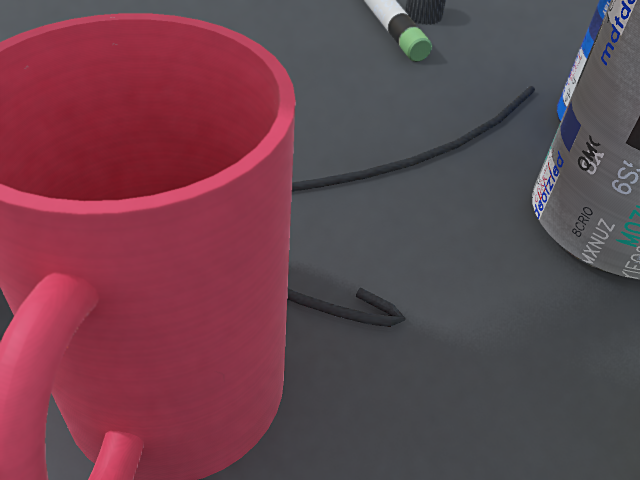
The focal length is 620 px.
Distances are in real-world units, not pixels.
The estimated distance from the point at (10, 297) to the point at (71, 83) is five centimetres.
From where the picture was taken, the point at (445, 170) is about twenty-eight centimetres away.
The camera is separated from the point at (71, 83) by fifteen centimetres.
The z-distance from the camera to the point at (581, 84) is twenty-two centimetres.
From the viewpoint of this photo, the point at (10, 297) is thirteen centimetres away.
The distance from the camera to the point at (311, 147) is twenty-nine centimetres.
Relative to the camera, the point at (8, 292) sits at a depth of thirteen centimetres.
The depth of the point at (335, 209) is twenty-six centimetres.
